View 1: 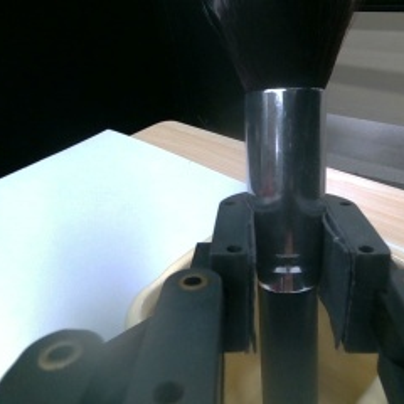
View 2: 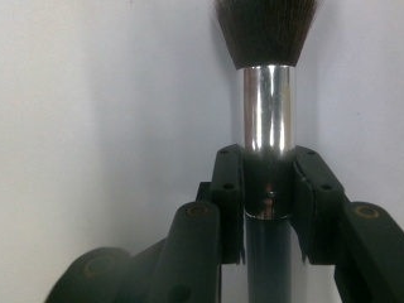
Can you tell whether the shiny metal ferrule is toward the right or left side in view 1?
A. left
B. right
B
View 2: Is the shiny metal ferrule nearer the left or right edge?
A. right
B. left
A
